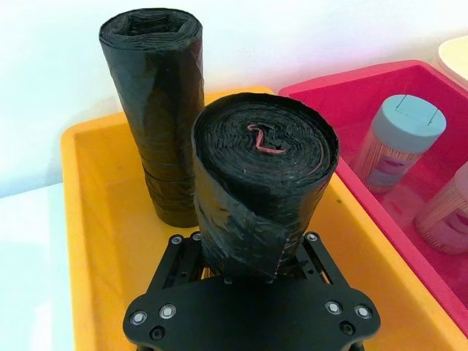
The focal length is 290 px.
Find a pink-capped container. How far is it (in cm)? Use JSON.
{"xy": [441, 222], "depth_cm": 22.7}
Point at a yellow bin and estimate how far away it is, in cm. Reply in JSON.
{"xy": [118, 235], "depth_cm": 24.0}
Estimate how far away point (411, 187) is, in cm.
28.7
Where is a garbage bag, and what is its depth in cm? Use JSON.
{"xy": [265, 150], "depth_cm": 9.4}
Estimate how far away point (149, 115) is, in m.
0.151
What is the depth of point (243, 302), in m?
0.103
